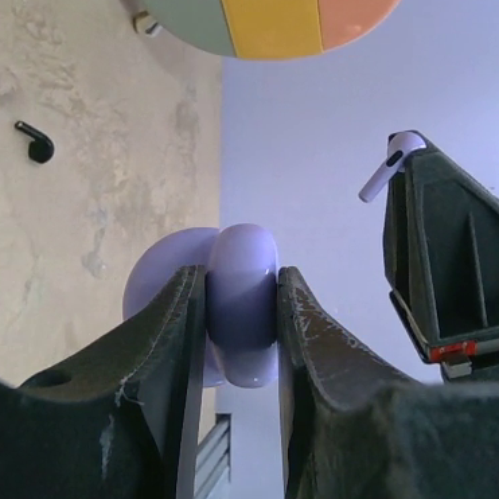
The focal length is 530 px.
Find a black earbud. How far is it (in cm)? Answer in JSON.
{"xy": [42, 149], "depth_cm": 34.0}
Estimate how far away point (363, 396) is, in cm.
6.5
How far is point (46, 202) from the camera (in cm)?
35.8
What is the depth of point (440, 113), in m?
0.746
